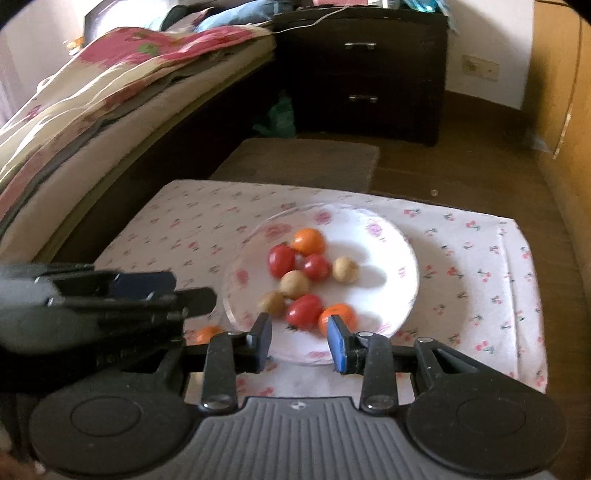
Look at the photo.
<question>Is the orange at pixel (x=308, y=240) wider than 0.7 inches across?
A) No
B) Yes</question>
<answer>B</answer>
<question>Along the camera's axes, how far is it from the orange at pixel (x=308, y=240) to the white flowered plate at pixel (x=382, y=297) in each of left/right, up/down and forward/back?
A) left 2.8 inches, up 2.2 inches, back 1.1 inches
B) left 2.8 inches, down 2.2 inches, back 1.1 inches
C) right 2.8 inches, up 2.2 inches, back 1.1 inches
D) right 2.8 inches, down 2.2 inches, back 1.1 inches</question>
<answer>D</answer>
